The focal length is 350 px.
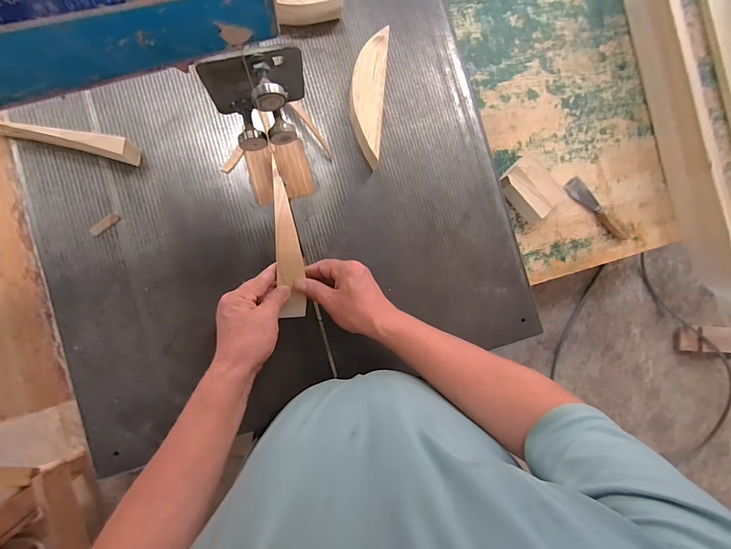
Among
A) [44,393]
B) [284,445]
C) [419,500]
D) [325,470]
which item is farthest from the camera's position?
[44,393]

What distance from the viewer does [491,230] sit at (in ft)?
1.854

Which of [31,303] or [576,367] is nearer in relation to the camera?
[31,303]

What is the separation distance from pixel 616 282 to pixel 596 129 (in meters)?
1.234

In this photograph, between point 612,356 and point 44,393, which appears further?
point 612,356

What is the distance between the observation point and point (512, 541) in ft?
0.618

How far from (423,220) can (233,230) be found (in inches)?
11.09

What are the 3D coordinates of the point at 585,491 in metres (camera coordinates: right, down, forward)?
(0.151, 0.149, 0.244)

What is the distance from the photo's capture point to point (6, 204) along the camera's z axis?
462 mm

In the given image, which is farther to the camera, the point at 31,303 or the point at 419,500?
the point at 31,303

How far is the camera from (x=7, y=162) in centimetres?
47.0

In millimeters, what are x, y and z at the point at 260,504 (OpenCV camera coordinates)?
(-73, 161, 247)

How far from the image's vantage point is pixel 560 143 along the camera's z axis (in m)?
0.728

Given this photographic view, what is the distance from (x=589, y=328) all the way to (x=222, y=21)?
1.876 metres

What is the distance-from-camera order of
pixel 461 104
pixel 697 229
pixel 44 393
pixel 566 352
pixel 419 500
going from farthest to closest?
pixel 566 352
pixel 697 229
pixel 461 104
pixel 44 393
pixel 419 500

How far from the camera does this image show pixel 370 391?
364mm

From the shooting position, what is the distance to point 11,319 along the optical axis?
45.1 centimetres

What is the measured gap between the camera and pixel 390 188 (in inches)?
21.33

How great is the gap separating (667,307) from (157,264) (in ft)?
7.190

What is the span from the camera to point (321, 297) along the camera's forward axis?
0.441 metres

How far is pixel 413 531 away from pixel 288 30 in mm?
629

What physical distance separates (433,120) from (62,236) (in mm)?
554

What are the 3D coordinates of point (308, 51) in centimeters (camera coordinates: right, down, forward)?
(-8.7, -34.2, 54.3)
